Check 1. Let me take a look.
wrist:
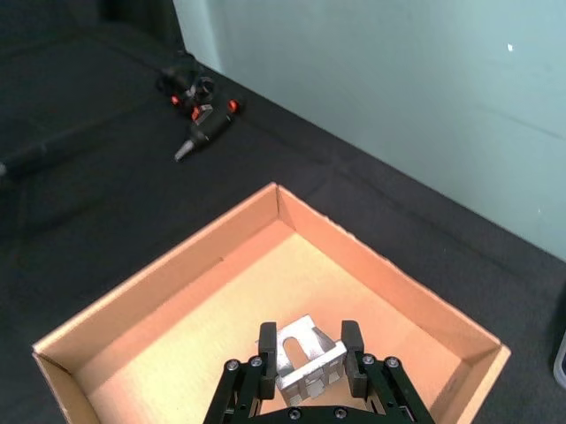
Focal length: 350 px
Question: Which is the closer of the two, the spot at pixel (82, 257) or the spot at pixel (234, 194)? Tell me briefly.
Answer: It's the spot at pixel (82, 257).

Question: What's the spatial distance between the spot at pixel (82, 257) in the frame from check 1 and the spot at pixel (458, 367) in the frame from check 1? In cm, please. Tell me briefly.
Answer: They're about 30.3 centimeters apart.

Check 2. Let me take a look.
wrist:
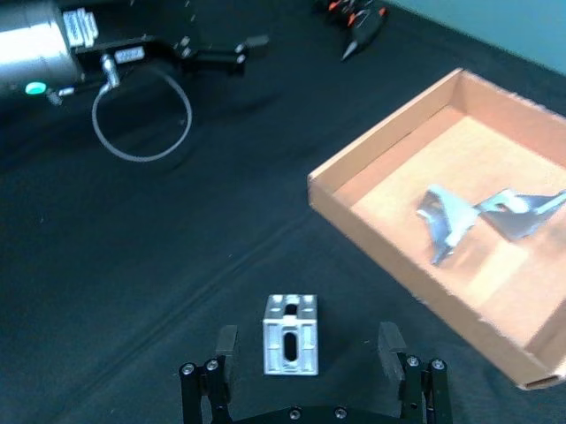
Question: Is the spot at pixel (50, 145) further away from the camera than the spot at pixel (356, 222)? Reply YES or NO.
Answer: YES.

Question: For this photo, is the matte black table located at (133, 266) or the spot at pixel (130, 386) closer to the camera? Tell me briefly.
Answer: The spot at pixel (130, 386) is nearer.

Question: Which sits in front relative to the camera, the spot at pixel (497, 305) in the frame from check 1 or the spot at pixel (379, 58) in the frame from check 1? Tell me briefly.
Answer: Going with the spot at pixel (497, 305) in the frame from check 1.

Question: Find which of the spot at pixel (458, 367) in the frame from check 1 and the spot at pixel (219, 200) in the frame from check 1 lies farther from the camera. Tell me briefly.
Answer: The spot at pixel (219, 200) in the frame from check 1 is farther.

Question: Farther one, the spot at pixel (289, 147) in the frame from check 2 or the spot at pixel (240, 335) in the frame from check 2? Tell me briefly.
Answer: The spot at pixel (289, 147) in the frame from check 2, by depth.

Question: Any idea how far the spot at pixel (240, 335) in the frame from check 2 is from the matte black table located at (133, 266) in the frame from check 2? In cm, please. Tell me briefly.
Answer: That's roughly 10.8 centimeters.

